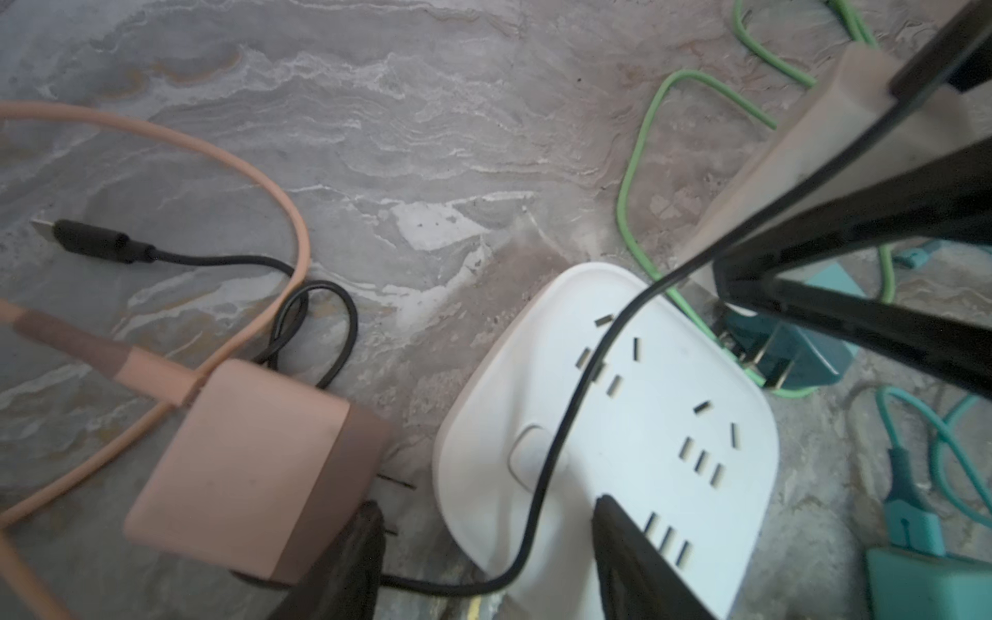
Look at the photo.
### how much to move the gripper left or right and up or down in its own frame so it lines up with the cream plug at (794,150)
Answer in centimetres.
Right 7.7 centimetres, up 8.4 centimetres

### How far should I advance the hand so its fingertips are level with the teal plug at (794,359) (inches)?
2.3 inches

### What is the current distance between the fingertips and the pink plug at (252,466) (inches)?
2.3 inches

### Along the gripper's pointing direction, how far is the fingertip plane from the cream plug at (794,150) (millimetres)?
31 millimetres

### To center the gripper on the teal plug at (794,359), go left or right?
Right

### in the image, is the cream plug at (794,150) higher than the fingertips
Yes

